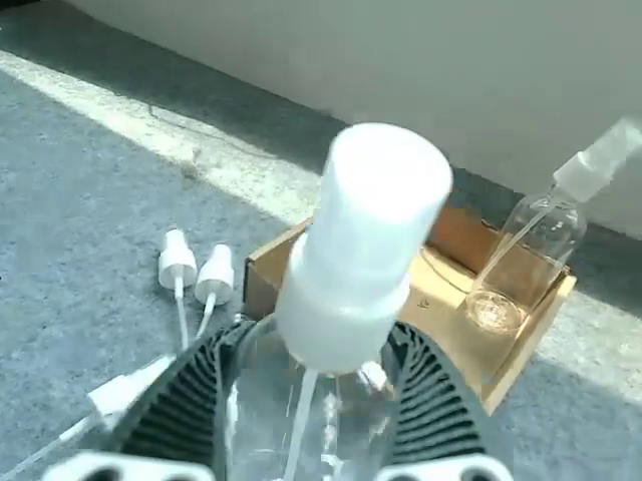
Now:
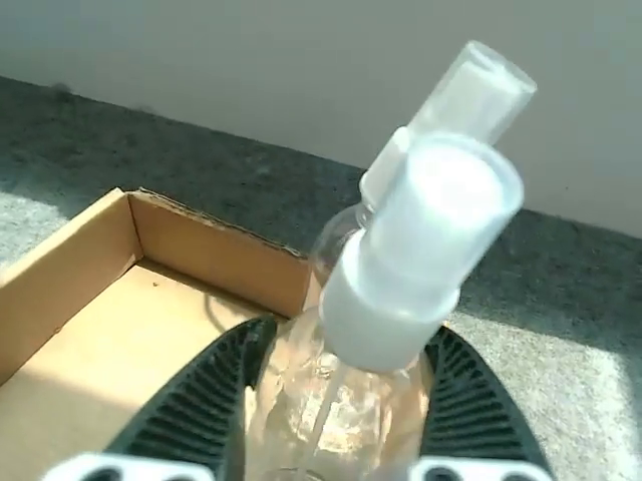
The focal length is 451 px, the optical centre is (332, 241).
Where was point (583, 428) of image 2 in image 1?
out of view
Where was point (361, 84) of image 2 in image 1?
[533, 135]
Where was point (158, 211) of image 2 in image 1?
hidden
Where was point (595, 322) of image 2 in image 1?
out of view
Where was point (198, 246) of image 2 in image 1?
hidden
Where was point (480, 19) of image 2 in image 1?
[628, 104]
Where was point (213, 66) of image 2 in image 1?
[431, 113]
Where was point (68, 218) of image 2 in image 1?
hidden
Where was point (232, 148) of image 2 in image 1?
hidden
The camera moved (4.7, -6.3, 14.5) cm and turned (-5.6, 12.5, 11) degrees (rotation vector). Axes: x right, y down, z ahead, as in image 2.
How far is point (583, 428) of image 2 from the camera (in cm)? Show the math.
Match in image 1: out of view, so can't triangulate
Estimated depth: about 20.1 cm
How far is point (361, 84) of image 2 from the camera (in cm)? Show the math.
Match in image 1: (533, 135)
Lens distortion: small
Without the rotation = (533, 135) rotated by (5.6, -12.5, -11) degrees = (402, 69)
Parallax in x = 402 - 361 = 41 px
Pixels from centre = 402 - 332 = 70 px
Depth = (focal length * move right - pixels from centre * move ahead) / parallax = (451 * 4.7 - 70 * 14.5) / 41 = (2119.7 - 1015) / 41 = 1104.7 / 41 = 26.9 cm
